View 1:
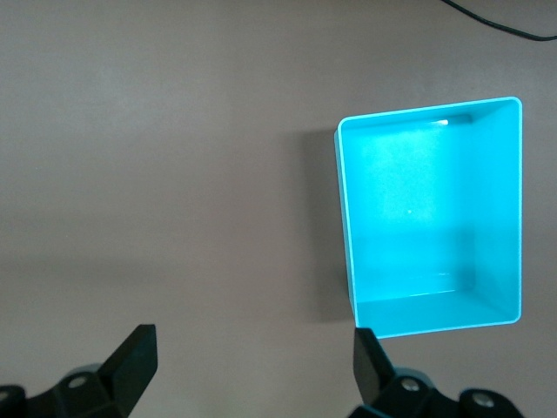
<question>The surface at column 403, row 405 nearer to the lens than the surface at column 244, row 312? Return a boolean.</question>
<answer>true</answer>
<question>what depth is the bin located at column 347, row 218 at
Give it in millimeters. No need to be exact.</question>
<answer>approx. 490mm</answer>
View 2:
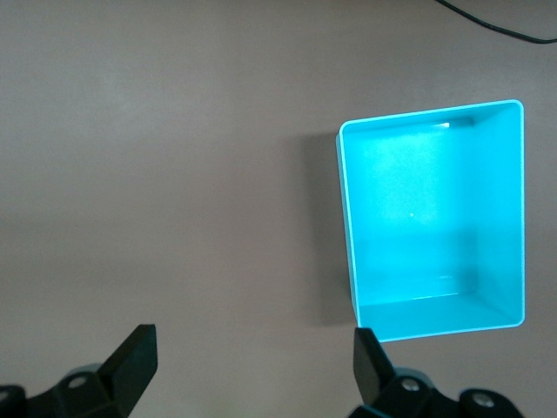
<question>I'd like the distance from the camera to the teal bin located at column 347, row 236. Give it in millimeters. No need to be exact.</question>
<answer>approx. 529mm</answer>
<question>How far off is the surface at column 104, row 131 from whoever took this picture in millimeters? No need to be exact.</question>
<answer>approx. 544mm</answer>
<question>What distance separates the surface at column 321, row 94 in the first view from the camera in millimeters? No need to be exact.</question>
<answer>approx. 530mm</answer>
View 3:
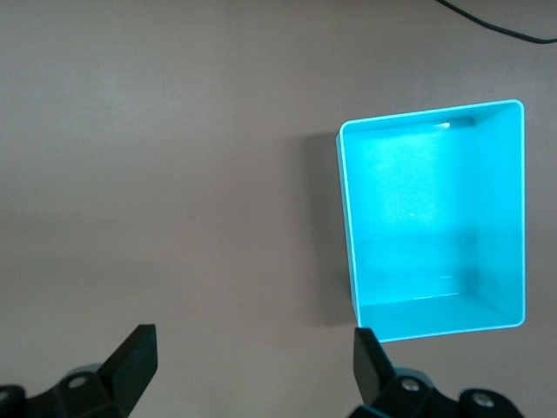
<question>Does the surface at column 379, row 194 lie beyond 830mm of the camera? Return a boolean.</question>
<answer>false</answer>
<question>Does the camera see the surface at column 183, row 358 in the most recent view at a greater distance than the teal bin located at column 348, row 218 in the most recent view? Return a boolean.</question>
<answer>true</answer>
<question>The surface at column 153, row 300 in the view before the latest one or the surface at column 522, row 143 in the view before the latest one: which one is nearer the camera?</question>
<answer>the surface at column 522, row 143 in the view before the latest one</answer>
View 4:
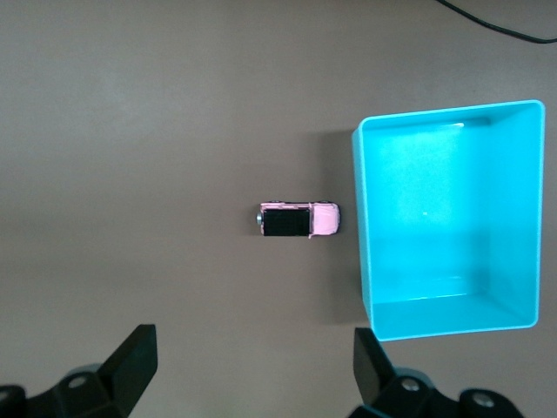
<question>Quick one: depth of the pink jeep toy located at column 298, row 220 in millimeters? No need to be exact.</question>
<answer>approx. 516mm</answer>
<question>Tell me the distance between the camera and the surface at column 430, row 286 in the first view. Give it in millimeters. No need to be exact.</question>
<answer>approx. 584mm</answer>
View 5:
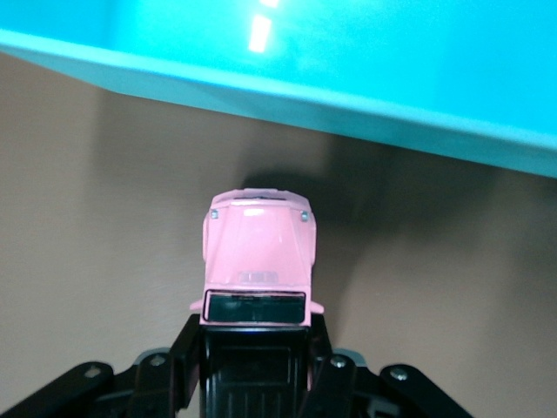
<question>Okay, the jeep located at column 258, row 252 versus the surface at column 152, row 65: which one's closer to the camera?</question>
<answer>the surface at column 152, row 65</answer>
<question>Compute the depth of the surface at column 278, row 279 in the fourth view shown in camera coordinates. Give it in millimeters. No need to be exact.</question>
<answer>approx. 584mm</answer>
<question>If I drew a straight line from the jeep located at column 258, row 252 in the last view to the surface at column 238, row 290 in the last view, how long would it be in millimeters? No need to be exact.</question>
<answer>approx. 18mm</answer>
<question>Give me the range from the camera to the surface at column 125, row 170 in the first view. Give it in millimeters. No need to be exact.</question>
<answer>approx. 552mm</answer>
